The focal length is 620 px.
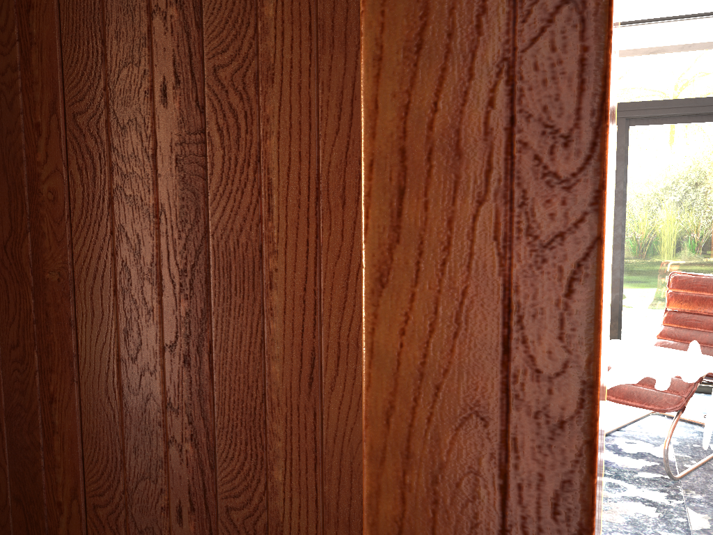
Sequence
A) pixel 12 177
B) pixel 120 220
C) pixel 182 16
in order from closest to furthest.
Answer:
pixel 182 16, pixel 120 220, pixel 12 177

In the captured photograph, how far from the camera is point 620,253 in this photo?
4481 millimetres

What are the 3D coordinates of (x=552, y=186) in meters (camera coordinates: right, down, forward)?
(0.12, -0.05, 0.36)

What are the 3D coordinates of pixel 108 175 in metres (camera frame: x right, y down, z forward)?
(-0.51, -0.19, 1.26)

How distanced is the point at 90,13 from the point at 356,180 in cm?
67

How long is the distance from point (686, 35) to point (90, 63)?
417 centimetres

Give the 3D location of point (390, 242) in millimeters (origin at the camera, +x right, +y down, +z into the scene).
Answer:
(23, -16, 406)

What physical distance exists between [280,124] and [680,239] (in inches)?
159

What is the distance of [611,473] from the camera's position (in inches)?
120

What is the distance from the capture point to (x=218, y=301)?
118 cm

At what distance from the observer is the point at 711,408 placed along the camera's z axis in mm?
3186

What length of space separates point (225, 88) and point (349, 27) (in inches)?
10.3

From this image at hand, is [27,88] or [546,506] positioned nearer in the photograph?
[546,506]

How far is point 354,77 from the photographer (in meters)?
1.03

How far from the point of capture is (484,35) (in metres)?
0.37

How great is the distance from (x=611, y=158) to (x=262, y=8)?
0.79m

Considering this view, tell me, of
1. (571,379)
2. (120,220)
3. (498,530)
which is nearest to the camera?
(571,379)

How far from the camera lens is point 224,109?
1.14 meters

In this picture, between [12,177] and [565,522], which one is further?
[12,177]

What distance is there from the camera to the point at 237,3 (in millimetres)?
1107

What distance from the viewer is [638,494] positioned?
9.26ft

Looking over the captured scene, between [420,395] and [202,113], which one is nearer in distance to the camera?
[420,395]

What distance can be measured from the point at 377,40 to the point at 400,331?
0.62ft
